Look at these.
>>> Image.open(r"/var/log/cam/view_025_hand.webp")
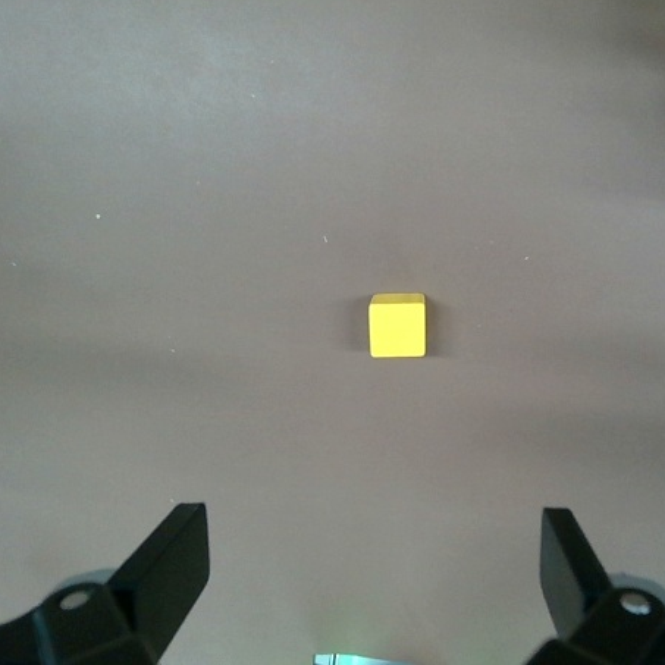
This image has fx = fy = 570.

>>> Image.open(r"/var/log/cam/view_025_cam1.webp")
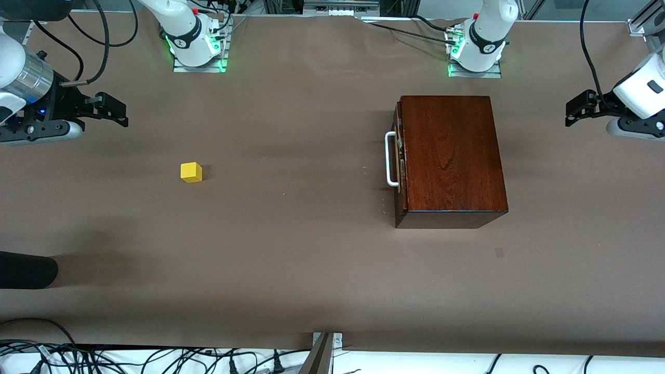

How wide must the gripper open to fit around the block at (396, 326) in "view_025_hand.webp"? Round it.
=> roughly 5 centimetres
